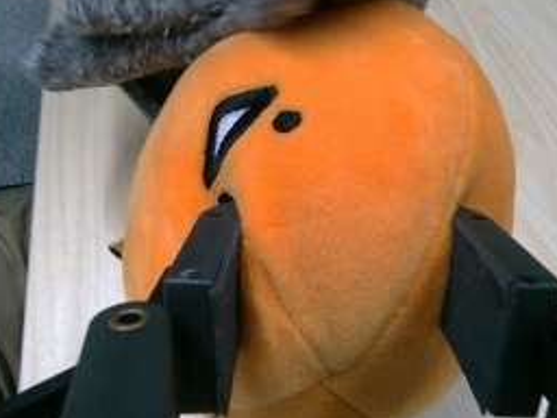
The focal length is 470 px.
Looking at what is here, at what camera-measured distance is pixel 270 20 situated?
4.55 inches

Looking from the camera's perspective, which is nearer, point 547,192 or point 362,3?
point 362,3

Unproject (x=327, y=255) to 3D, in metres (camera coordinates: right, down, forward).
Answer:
(0.009, 0.008, 0.083)

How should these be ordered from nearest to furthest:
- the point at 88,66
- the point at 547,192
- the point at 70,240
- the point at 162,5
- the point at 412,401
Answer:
the point at 412,401
the point at 162,5
the point at 88,66
the point at 70,240
the point at 547,192

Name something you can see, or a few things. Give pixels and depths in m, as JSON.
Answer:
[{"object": "orange plush", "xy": [333, 212], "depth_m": 0.084}]

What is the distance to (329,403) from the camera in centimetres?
8.6

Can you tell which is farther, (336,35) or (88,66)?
(88,66)

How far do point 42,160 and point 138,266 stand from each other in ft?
0.50

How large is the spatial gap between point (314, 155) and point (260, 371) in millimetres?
41

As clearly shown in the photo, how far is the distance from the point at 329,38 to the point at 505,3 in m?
0.28

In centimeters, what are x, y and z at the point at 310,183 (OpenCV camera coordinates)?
(0.6, -0.5, 8.6)

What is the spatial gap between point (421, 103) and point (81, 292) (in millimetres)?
157

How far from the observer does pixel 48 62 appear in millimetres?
169

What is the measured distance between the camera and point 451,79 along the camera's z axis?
0.307 feet

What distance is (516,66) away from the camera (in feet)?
0.93

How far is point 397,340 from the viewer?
85 mm

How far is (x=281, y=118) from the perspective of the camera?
0.10m

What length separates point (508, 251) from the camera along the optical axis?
0.07 m
